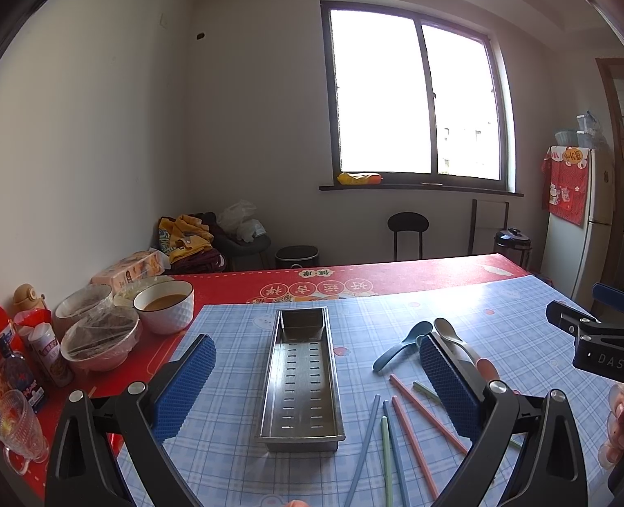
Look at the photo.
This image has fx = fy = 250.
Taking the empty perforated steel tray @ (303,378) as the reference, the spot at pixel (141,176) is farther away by 50.6 cm.
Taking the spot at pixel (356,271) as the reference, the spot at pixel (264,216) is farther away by 69.4 cm.
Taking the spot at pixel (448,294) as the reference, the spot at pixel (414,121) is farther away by 85.7 cm.
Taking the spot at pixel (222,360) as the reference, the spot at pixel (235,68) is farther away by 76.6 cm.
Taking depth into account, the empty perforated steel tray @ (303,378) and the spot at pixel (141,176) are 101.4 cm apart.
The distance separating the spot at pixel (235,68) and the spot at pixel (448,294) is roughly 156.7 cm.
